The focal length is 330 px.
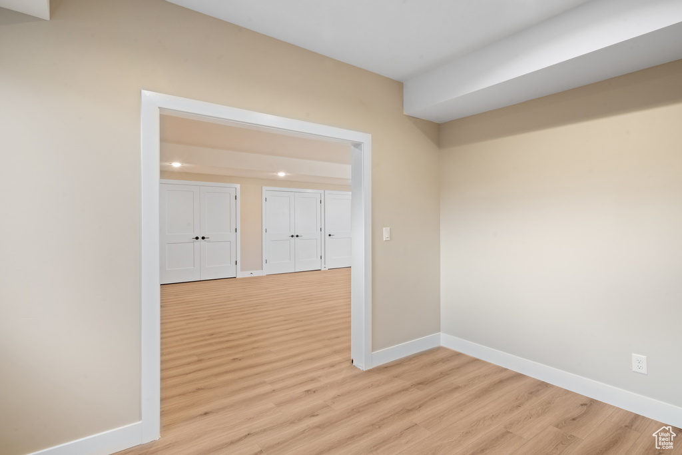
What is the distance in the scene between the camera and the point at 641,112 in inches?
89.4

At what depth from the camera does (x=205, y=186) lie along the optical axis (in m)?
7.26

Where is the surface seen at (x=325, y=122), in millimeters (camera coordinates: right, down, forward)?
(-128, -858, 2744)

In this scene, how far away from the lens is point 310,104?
2.66 metres

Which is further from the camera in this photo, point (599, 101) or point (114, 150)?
point (599, 101)

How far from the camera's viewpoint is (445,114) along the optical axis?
324 centimetres

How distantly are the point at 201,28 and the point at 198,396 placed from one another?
2.60 m

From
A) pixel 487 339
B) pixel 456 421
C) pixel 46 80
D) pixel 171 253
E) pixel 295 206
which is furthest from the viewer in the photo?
pixel 295 206

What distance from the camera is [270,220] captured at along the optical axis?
8.13 meters

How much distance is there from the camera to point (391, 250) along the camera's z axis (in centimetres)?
318

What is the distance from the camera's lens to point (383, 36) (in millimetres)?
2443

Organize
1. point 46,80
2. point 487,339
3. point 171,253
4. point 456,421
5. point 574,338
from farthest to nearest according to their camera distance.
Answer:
point 171,253 → point 487,339 → point 574,338 → point 456,421 → point 46,80

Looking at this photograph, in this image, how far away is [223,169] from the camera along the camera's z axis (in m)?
6.72

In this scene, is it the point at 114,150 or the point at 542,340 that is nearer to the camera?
the point at 114,150

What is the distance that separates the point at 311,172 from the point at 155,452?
19.4 feet

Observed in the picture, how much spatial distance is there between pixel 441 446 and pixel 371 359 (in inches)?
43.6

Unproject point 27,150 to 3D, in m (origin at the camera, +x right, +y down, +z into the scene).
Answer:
(-1.59, -0.39, 1.70)

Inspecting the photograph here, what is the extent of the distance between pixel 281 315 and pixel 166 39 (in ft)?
11.8

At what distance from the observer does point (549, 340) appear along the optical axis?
2740mm

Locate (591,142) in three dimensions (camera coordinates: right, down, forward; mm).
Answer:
(1873, -639, 2506)

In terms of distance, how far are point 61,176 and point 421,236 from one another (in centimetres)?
285

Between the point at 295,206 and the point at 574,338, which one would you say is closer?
the point at 574,338

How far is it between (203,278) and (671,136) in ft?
24.7
